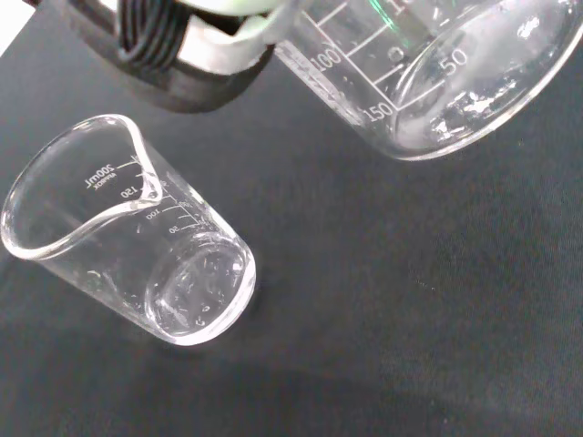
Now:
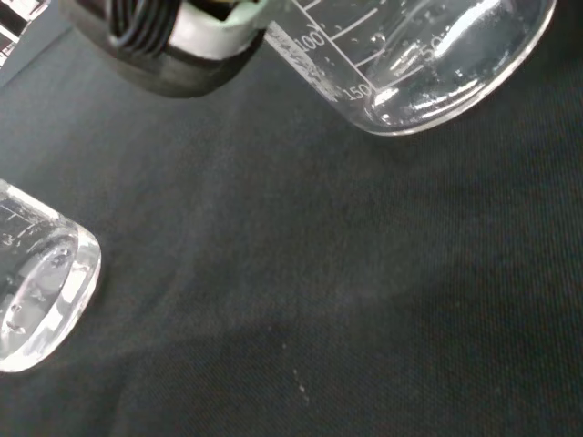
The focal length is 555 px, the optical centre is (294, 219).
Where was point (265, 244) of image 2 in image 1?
[425, 331]
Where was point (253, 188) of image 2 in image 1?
[412, 273]
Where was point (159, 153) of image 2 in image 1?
[308, 189]
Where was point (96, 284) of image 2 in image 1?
[252, 295]
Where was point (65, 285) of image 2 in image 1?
[234, 294]
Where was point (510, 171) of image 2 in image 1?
out of view
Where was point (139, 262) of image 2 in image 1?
[297, 293]
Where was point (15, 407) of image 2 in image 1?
[178, 377]
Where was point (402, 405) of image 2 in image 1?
out of view
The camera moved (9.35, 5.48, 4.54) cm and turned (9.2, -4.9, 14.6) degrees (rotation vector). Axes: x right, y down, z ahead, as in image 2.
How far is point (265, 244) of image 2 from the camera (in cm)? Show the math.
In image 1: (425, 331)
Lens distortion: small
Without the rotation = (425, 331) rotated by (-9.2, 4.9, -14.6) degrees = (520, 385)
Disparity in x = 520 - 265 = 255 px
Pixels from centre = 520 - 294 = 226 px
Depth = (focal length * move right - pixels from centre * move ahead) / disparity = (555 * 9.35 - 226 * 4.54) / 255 = (5189.25 - 1026.04) / 255 = 4163.21 / 255 = 16.3 cm
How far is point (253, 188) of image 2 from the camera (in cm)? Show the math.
In image 1: (412, 273)
Lens distortion: small
Without the rotation = (412, 273) rotated by (-9.2, 4.9, -14.6) degrees = (488, 327)
Disparity in x = 488 - 253 = 235 px
Pixels from centre = 488 - 294 = 194 px
Depth = (focal length * move right - pixels from centre * move ahead) / disparity = (555 * 9.35 - 194 * 4.54) / 235 = (5189.25 - 880.76) / 235 = 4308.49 / 235 = 18.3 cm
